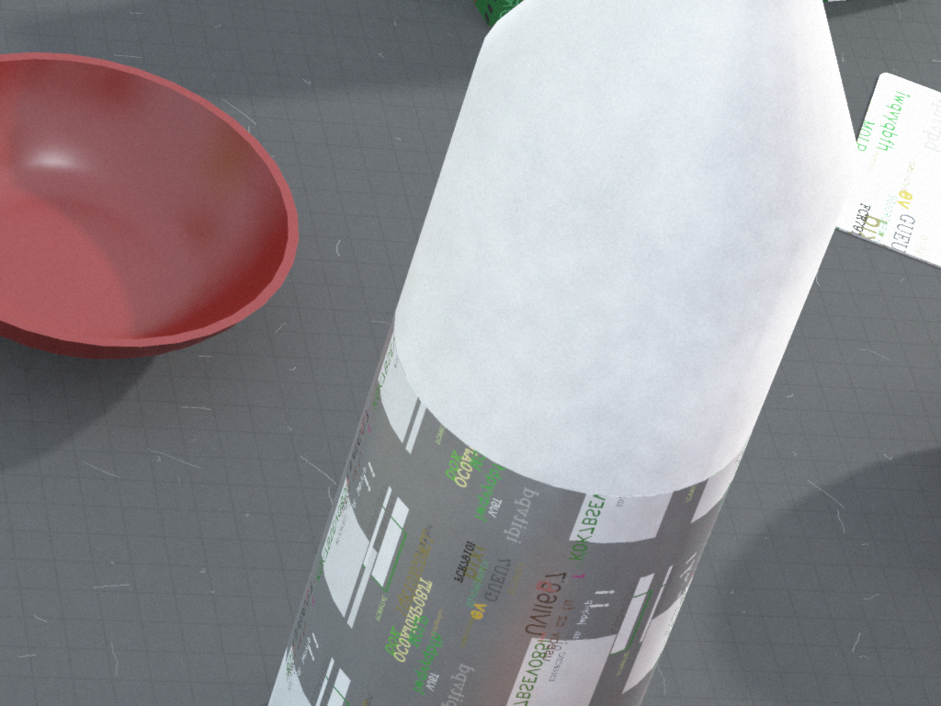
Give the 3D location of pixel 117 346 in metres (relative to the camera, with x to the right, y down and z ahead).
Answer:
(-0.095, -0.002, 1.156)

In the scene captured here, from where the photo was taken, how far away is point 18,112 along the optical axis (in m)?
1.237

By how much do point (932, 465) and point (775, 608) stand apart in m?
0.087

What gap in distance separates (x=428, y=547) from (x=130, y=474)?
7.38 inches

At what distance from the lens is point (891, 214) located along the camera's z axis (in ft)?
4.365

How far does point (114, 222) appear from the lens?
48.49 inches

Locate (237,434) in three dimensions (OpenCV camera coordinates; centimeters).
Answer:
(-6.4, 2.2, 118.6)

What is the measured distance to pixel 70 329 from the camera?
3.917ft

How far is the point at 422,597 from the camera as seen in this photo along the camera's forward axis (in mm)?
1005

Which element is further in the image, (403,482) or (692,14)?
(403,482)

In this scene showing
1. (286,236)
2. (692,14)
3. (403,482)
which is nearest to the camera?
(692,14)

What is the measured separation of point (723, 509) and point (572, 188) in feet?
1.005

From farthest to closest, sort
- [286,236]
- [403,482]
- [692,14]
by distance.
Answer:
[286,236], [403,482], [692,14]

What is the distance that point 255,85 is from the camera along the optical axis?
1300mm

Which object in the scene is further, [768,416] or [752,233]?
[768,416]

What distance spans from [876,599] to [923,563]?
0.95 inches

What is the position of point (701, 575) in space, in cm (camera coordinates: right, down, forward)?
(6.4, 6.2, 119.1)

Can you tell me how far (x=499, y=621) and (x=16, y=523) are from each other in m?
0.190

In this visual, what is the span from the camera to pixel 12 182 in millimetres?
1232

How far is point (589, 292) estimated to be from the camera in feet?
3.063

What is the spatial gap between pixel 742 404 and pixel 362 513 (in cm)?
10.0

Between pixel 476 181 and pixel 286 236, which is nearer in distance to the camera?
pixel 476 181

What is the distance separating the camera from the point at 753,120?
3.011ft
